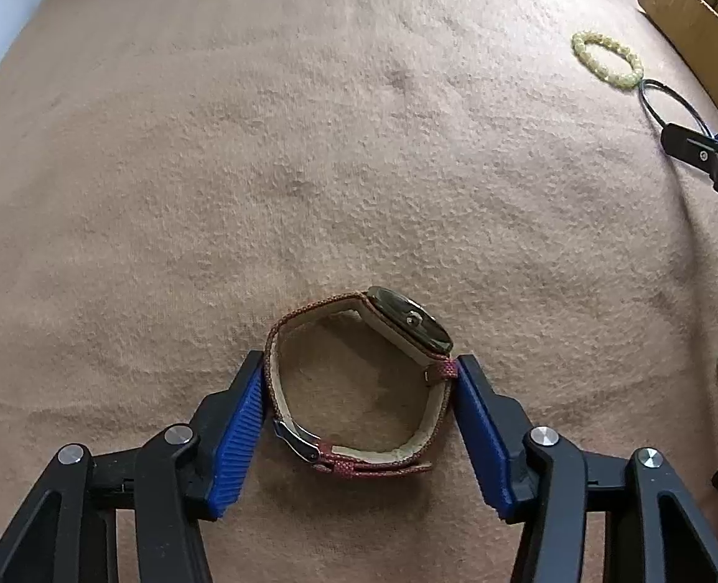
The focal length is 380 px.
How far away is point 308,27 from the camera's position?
17.2 cm

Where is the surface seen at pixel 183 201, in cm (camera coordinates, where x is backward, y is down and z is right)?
(-13.8, -3.5, -7.0)

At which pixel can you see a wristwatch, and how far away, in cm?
(364, 380), 12.2 cm

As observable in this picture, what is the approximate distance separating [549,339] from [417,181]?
78 millimetres

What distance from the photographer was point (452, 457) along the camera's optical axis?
0.380 feet

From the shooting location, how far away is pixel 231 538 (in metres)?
0.10

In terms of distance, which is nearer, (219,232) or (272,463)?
(272,463)

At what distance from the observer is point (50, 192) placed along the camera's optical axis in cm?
13.8

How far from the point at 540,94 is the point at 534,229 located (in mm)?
82

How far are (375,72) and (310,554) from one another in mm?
201

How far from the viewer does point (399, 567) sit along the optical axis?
4.09 inches

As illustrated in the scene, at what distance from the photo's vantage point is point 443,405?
0.361 feet

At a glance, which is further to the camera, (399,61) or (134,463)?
(399,61)

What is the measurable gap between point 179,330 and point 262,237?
4.6 centimetres

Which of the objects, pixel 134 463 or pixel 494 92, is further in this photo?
pixel 494 92

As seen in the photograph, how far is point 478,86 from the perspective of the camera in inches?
6.36

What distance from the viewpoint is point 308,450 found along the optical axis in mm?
100

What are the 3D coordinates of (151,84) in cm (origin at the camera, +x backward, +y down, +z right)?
(-15.8, -10.7, -10.9)
